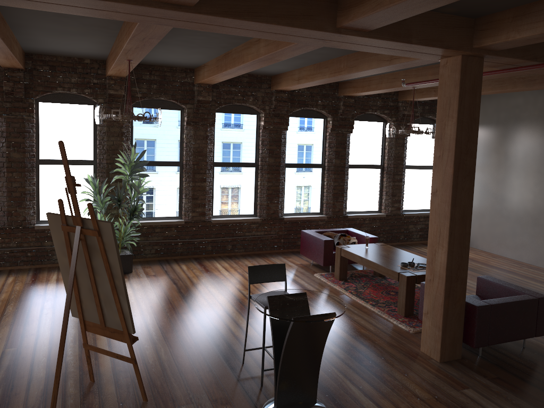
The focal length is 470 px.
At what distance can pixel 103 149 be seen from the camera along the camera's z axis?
25.8 ft

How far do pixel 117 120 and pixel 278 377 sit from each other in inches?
137

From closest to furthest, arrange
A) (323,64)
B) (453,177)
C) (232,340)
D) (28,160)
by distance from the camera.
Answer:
(453,177)
(232,340)
(323,64)
(28,160)

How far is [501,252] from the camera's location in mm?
9671

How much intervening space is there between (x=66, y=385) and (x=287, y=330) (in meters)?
2.02

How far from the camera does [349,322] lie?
19.0 ft

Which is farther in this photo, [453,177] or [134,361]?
[453,177]

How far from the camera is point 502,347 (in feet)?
17.1

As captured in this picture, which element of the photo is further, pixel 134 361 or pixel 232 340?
pixel 232 340

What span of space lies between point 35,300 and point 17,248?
171 cm

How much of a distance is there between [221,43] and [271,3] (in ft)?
8.21

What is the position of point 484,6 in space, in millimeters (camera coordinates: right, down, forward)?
(1801, -1486, 3983)

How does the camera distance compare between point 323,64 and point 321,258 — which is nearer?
point 323,64

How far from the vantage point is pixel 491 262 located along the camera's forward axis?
357 inches

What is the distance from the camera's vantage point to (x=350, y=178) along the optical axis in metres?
9.98

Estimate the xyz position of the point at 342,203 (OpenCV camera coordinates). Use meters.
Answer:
(1.47, 0.43, 9.76)

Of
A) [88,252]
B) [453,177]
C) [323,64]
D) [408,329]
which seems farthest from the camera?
[323,64]

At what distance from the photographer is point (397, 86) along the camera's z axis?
771 centimetres

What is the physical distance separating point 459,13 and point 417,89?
540 centimetres

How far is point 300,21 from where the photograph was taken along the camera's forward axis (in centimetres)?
370

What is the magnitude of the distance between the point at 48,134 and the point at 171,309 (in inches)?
149

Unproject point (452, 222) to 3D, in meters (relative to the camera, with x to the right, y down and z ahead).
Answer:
(1.80, 0.40, 4.67)

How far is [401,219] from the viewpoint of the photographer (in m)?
10.4
